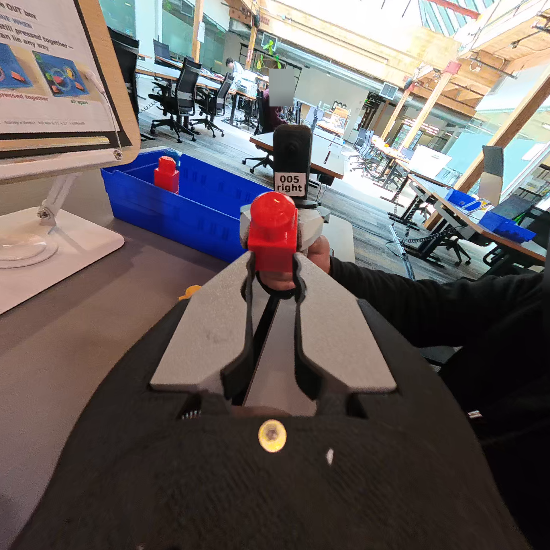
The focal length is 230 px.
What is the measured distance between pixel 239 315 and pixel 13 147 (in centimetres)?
30.9

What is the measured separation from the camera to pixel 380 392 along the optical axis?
0.062m

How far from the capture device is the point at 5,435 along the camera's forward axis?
190 millimetres

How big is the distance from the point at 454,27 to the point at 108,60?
7.642 meters

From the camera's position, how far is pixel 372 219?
3580 mm

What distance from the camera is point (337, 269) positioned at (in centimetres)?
37.6

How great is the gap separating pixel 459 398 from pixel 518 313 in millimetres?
160

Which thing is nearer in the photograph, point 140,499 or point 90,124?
point 140,499

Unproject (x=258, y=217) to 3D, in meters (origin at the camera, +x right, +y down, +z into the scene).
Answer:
(-0.010, -0.034, 0.134)

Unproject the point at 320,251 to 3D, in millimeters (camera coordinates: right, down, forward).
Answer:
(56, -30, 287)

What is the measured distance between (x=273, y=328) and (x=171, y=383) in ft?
1.004

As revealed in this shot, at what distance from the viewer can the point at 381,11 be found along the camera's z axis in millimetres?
4780

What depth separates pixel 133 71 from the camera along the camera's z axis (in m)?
2.354

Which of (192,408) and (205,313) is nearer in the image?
(192,408)

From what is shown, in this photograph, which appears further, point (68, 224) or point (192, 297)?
point (68, 224)

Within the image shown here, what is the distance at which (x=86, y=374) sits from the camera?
24.0 centimetres

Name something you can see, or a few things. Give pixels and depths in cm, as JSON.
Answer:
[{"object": "red mega block", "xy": [272, 238], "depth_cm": 13.5}, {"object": "blue bin", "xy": [190, 214], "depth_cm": 40.0}, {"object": "grey table", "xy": [89, 342], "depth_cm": 26.4}]

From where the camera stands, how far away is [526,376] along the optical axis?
0.312 m
